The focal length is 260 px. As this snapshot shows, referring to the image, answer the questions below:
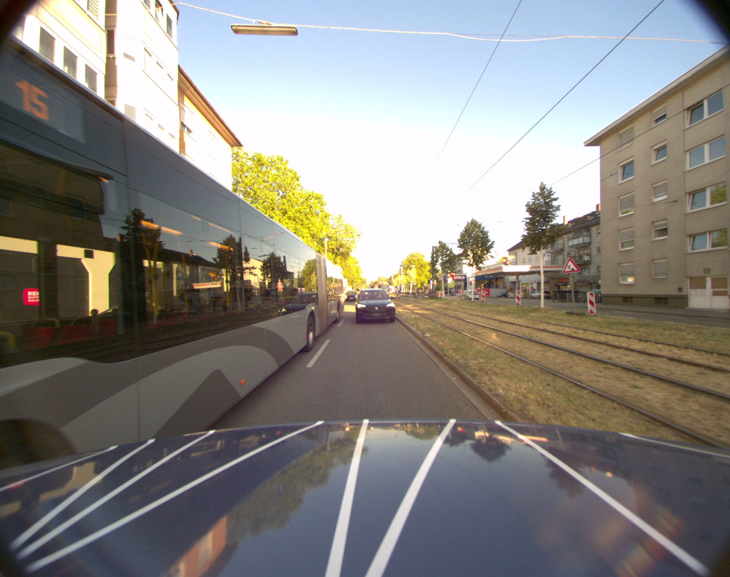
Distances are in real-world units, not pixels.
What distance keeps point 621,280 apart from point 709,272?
17.6 feet

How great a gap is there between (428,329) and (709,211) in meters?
20.0

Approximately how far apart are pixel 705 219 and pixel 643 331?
1408 cm

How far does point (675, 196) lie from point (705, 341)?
16.5 metres

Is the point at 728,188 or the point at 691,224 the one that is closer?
the point at 728,188

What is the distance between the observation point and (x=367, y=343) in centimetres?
811

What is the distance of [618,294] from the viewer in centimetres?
2088

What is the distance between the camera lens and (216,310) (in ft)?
21.3

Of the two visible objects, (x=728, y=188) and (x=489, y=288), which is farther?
(x=489, y=288)

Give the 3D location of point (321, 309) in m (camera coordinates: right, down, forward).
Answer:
(-1.46, 0.59, 8.25)

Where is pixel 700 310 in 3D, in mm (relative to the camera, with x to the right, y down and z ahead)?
(20628, 1170, 15846)

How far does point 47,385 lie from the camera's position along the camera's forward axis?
1.27 metres

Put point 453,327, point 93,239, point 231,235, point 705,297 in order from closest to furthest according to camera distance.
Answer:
point 93,239
point 231,235
point 453,327
point 705,297

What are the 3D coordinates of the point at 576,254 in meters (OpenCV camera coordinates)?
(34.41, -6.00, 42.05)

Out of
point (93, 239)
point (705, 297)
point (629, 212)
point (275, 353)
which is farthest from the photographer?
point (629, 212)

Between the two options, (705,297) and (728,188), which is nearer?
(728,188)

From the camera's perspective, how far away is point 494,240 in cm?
2428

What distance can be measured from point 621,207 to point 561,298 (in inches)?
420

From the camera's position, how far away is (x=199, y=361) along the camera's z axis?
2.39 metres

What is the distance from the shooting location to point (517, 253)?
61.9m

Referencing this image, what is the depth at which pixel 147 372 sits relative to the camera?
186 cm

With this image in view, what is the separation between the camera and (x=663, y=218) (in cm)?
1770

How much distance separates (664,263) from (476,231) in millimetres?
12630
